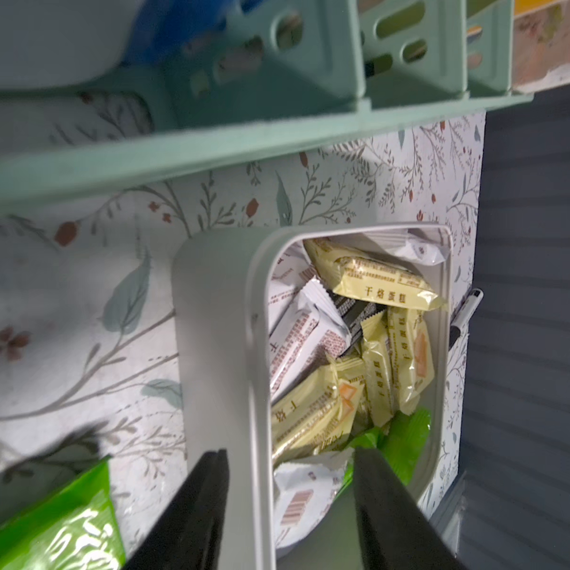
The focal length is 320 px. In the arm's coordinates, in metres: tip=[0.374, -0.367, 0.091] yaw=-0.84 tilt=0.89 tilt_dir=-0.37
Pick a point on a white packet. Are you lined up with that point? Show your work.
White packet: at (307, 479)
Going straight down, the gripper lands at: (168, 393)
Offset right in the picture ≈ 0.058 m
Offset up in the picture ≈ -0.053 m
Picture right, in the arm's axes = (cos(yaw), sin(yaw)) = (cos(-0.84), sin(-0.84)) = (0.667, -0.745)
Picture up, in the arm's axes = (-sin(yaw), cos(yaw)) = (0.745, 0.667)
Move = offset right × picture right + offset up × picture up = 0.058 × (0.667, -0.745) + (-0.053) × (0.745, 0.667) = (-0.001, -0.079) m
Goal = tip + move = (0.374, -0.367) + (-0.001, -0.079) = (0.373, -0.446) m
Distance to move = √((-0.001)² + (-0.079)²) = 0.079 m
Lined up (within 0.02 m)? 0.079 ≥ 0.02, so no
